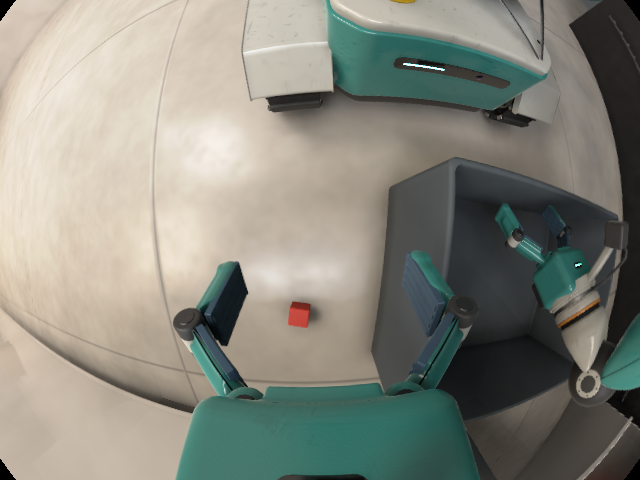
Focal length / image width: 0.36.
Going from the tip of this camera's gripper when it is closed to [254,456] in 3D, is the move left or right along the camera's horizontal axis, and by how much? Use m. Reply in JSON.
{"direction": "left", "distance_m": 0.016}

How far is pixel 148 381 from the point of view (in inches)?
16.56

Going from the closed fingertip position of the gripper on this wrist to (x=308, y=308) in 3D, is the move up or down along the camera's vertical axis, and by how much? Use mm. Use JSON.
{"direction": "down", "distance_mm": 89}

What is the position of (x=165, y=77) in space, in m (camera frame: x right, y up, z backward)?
(-0.342, 0.359, -0.347)

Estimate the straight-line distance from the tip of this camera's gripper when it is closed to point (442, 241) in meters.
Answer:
0.108

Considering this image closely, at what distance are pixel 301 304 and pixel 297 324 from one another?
3.4cm

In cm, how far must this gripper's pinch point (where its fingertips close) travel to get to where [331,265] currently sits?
24.3

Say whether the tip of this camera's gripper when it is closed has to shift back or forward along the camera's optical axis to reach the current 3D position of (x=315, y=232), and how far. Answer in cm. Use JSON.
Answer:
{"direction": "forward", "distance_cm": 23.7}

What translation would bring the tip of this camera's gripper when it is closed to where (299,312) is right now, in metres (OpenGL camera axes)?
(-0.034, -0.094, -0.217)

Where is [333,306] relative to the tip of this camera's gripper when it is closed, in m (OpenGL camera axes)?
(0.021, -0.093, -0.248)

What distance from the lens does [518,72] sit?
0.149 m

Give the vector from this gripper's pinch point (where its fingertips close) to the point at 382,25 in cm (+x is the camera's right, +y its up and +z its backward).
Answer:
(5.3, 20.7, -0.3)

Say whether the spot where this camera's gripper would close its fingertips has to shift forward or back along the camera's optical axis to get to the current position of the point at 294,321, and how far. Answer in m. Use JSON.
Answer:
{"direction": "forward", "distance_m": 0.219}

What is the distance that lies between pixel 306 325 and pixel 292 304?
0.041 m

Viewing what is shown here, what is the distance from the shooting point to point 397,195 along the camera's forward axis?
1.014ft

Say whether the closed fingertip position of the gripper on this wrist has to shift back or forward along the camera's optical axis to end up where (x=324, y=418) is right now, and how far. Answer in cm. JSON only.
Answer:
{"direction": "back", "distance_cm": 9.3}

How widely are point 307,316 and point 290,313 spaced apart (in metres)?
0.027

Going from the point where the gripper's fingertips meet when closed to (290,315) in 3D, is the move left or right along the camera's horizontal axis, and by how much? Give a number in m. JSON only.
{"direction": "left", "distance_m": 0.048}

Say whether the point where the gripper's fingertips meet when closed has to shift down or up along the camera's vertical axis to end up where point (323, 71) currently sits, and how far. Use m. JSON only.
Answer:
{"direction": "up", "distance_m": 0.218}

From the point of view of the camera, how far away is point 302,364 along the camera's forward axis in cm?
39.6
